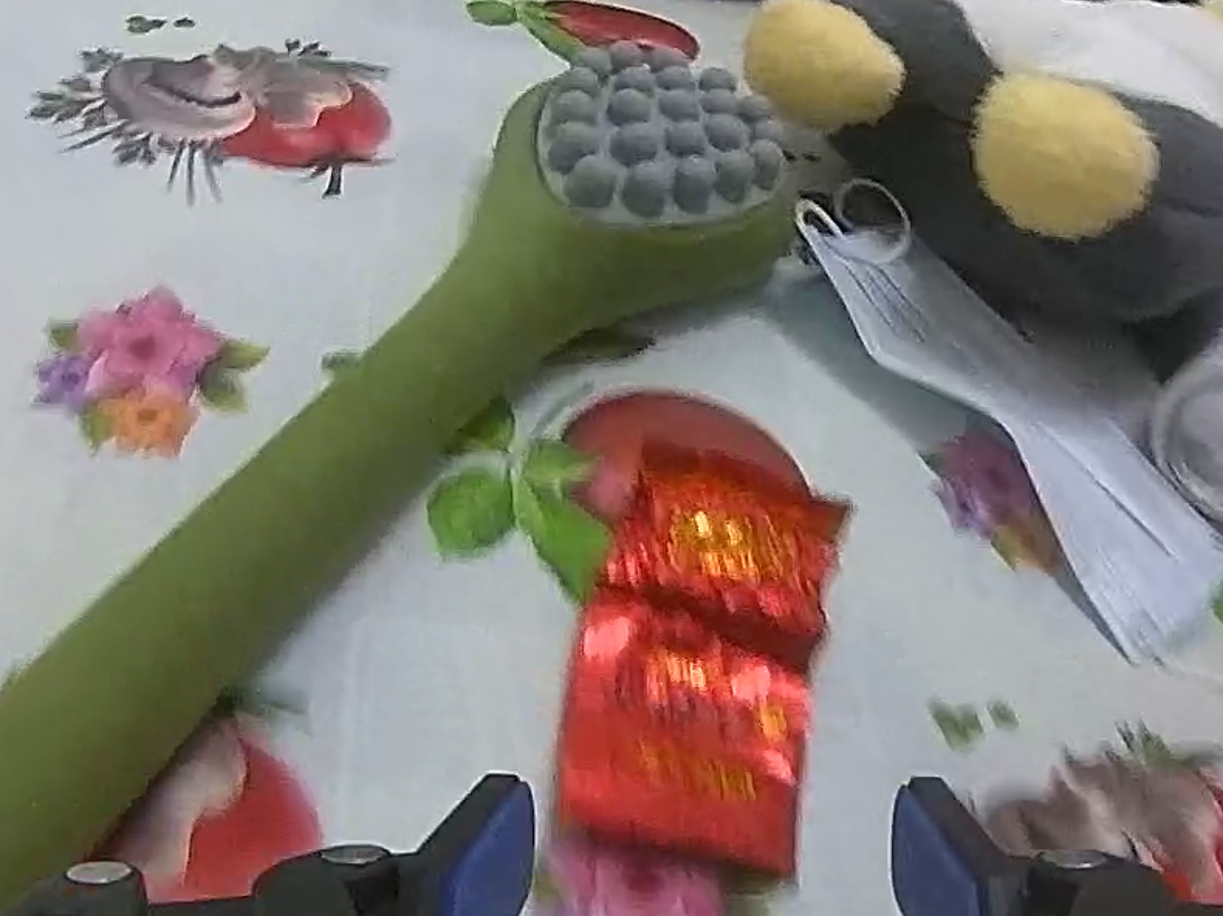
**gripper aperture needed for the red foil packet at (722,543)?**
51 mm

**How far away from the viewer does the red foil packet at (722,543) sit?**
273 mm

